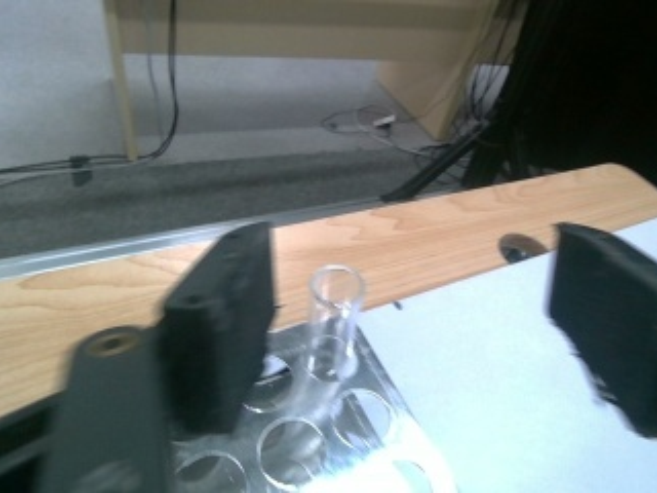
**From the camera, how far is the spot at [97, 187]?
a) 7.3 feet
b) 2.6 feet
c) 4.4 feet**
c

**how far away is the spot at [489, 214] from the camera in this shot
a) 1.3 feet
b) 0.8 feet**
a

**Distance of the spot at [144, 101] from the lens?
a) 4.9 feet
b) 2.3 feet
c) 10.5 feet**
a

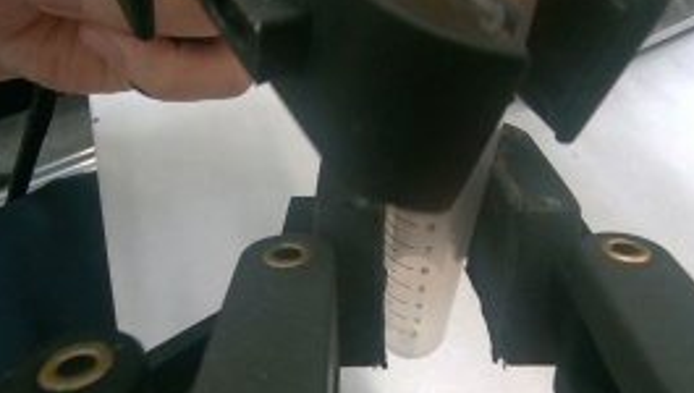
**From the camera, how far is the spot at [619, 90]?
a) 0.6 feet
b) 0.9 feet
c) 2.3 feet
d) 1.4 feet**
b

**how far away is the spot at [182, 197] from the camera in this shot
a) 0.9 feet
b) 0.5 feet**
a

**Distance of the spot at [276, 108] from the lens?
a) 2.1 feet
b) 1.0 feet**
b

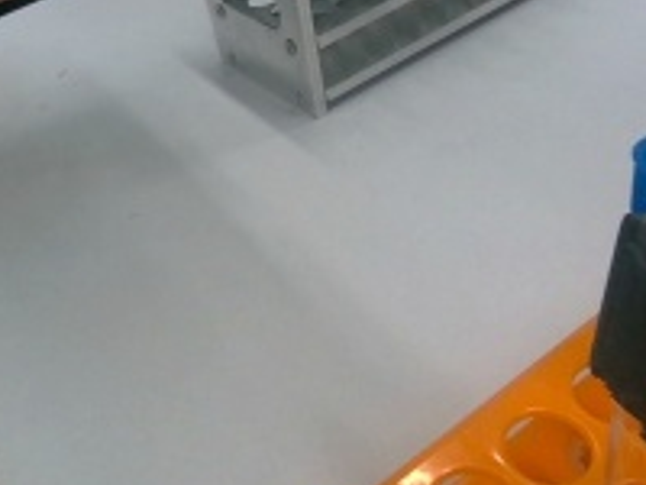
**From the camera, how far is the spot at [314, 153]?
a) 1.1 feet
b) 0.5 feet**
a

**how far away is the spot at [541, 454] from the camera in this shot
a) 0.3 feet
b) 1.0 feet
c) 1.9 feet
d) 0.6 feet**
d

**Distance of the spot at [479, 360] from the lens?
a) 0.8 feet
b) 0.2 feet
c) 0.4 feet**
a

